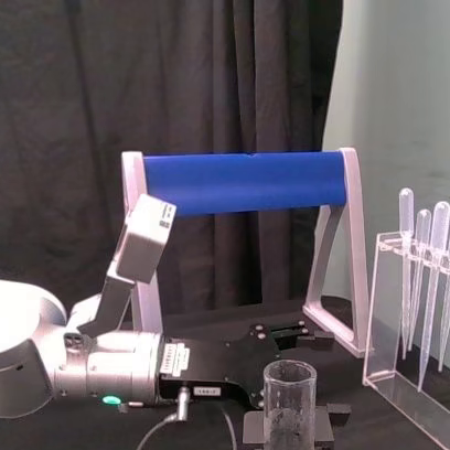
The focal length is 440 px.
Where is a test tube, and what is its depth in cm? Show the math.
Pixel: (284, 424)
Endpoints: (265, 435), (313, 435)
Span in pixels = 313 - 265 = 48 px
Physical span ≈ 1.6 cm
Distance = focal length · physical span / span in pixels = 440 · 1.6 / 48 = 14.7 cm
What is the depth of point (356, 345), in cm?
60.0
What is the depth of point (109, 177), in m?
1.088
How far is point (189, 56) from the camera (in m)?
1.000
